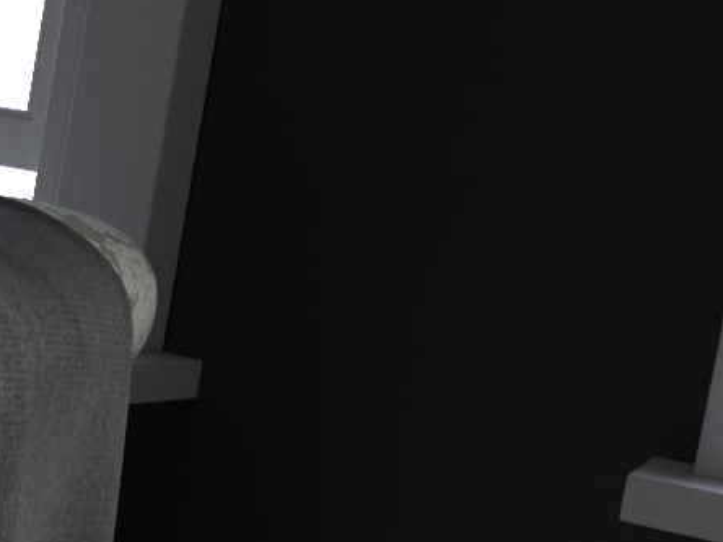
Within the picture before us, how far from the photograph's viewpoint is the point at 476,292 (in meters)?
2.35

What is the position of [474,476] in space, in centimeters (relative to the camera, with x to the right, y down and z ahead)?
(18, 33, 233)

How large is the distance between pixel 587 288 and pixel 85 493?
1.09 m

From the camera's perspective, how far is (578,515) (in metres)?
2.28

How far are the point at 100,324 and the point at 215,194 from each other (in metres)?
1.11

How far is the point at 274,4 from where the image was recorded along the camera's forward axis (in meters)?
2.48

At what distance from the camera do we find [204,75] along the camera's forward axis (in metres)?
2.48

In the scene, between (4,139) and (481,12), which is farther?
(4,139)

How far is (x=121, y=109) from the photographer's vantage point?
2402 mm

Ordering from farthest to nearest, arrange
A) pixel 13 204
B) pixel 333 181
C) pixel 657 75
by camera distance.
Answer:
pixel 333 181 > pixel 657 75 > pixel 13 204

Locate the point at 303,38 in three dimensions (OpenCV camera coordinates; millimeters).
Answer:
(-97, -390, 2457)

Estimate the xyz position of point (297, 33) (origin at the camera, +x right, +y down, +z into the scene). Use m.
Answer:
(-0.11, -0.40, 2.46)

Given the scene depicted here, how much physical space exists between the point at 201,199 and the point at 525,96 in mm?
585

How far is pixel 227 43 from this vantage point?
2.50 m

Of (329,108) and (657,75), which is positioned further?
(329,108)

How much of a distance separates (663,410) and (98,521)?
3.58ft

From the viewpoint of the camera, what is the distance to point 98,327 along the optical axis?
4.60 ft

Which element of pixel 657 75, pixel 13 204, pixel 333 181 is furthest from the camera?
pixel 333 181

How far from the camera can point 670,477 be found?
2.00 m

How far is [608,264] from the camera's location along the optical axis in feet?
7.48

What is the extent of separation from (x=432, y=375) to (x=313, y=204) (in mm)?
353

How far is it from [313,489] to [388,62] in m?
0.72
